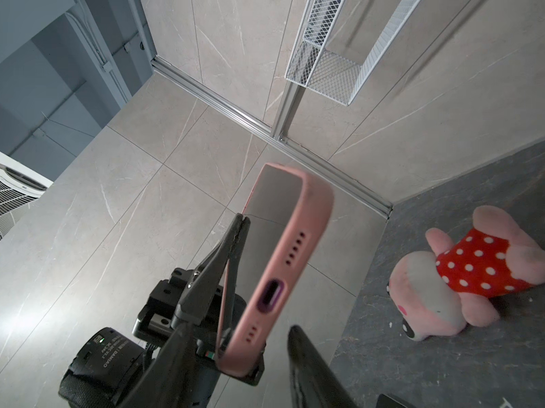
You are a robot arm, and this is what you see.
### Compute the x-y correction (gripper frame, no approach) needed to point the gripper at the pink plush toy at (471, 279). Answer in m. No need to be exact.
right 0.29 / down 0.12

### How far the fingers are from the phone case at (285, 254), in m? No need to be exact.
0.05

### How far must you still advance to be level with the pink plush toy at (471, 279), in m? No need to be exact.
0.16

